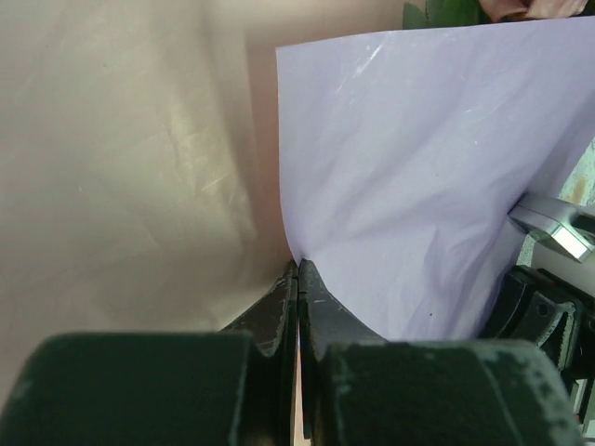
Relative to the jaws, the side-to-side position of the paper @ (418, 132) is 6 centimeters right.
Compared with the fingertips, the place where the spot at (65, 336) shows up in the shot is lower.
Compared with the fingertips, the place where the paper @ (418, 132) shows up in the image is higher.
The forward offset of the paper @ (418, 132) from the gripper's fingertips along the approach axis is 6 centimeters.
